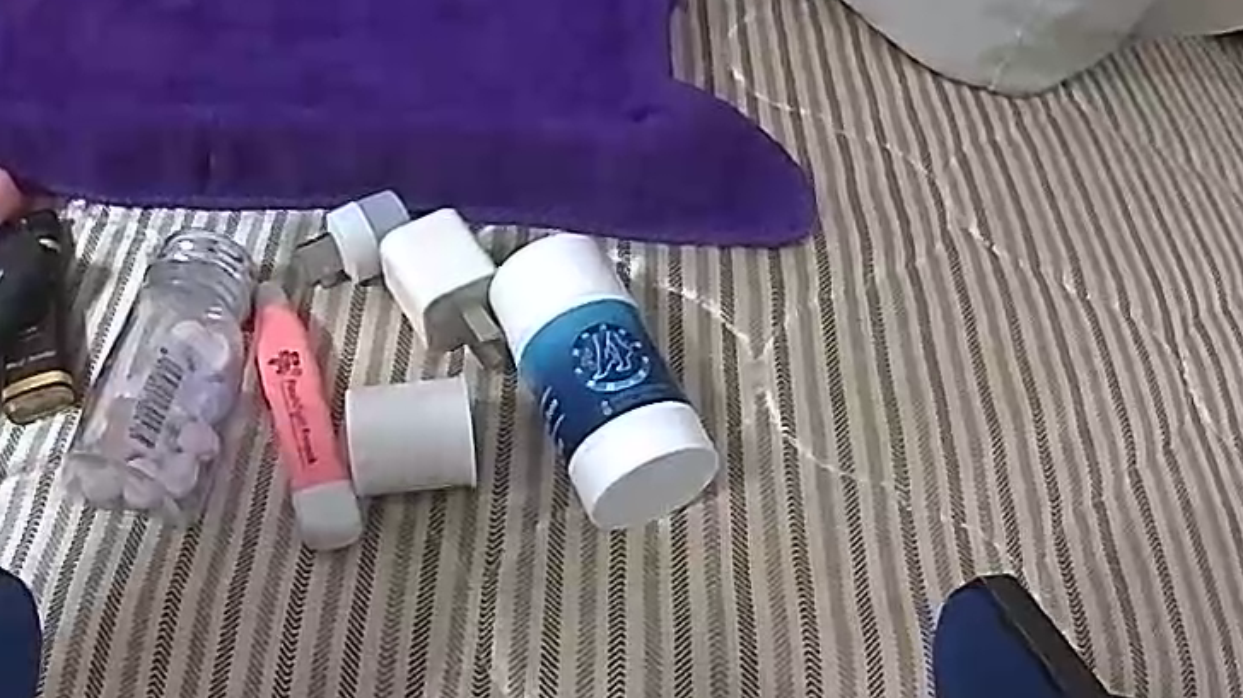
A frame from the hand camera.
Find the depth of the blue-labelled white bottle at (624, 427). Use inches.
Approx. 9.8 inches

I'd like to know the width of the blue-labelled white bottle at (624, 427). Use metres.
Approx. 0.033 metres

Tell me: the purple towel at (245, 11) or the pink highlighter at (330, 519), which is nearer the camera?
The pink highlighter

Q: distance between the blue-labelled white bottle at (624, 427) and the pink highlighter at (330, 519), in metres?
Approx. 0.077 metres

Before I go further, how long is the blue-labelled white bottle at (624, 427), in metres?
Approx. 0.080 metres

